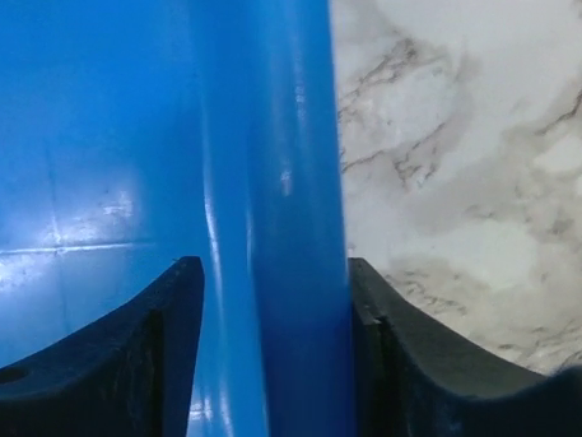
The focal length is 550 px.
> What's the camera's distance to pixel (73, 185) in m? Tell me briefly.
Roughly 0.222 m.
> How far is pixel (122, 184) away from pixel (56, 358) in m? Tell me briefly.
Around 0.149 m, point to point.
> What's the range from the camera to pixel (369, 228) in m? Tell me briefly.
Close to 0.233 m.
